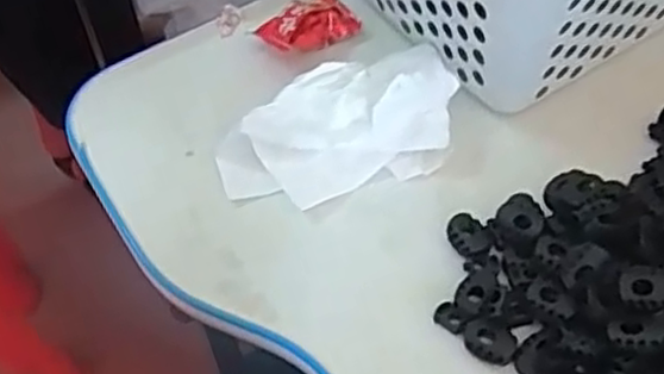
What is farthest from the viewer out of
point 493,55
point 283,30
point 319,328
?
point 283,30

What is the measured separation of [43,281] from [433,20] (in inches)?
33.11

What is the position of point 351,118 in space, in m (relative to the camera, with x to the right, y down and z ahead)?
(0.009, -0.033, 0.414)

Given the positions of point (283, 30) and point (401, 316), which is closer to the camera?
point (401, 316)

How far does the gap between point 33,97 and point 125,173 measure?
1.896 ft

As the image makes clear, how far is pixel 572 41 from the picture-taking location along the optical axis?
0.400 metres

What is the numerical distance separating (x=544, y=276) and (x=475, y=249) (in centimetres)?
3.3

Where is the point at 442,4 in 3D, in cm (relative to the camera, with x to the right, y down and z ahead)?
(5.2, -8.7, 40.9)

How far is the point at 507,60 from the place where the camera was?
1.314 feet

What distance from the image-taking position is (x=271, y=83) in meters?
0.443

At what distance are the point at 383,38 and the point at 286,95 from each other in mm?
73

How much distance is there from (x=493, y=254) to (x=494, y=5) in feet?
0.357

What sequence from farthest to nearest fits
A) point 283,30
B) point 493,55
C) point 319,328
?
point 283,30 > point 493,55 > point 319,328

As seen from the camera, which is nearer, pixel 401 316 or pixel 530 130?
pixel 401 316

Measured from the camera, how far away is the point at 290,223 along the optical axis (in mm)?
398

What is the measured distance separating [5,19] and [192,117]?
0.507 m

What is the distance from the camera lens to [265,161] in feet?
1.339

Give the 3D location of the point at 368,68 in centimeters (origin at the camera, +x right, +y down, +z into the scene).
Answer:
(1.8, -5.9, 42.8)

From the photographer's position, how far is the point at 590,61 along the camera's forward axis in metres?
0.432

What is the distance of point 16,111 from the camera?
1448mm

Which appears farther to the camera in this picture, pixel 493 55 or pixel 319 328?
pixel 493 55

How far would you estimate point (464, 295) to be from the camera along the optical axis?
361mm

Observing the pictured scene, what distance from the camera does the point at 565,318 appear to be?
13.43 inches
